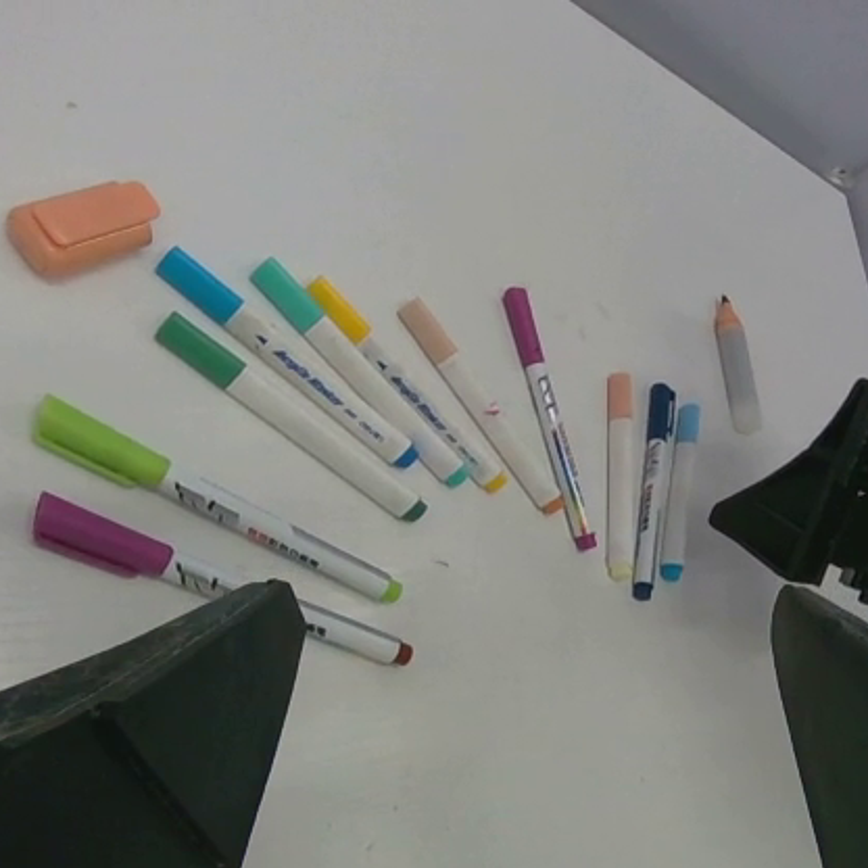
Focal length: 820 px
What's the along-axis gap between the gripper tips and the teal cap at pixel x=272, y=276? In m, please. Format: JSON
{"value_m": 0.192}
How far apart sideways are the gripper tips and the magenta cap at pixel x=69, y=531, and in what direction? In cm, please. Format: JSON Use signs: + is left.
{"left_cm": 14.5}
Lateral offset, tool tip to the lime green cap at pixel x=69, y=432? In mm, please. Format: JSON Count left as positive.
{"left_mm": 150}
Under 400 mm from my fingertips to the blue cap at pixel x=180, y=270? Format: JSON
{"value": true}
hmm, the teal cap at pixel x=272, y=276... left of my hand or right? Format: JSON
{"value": "left"}
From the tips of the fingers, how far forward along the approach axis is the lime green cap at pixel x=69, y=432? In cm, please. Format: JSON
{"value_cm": 9.4}
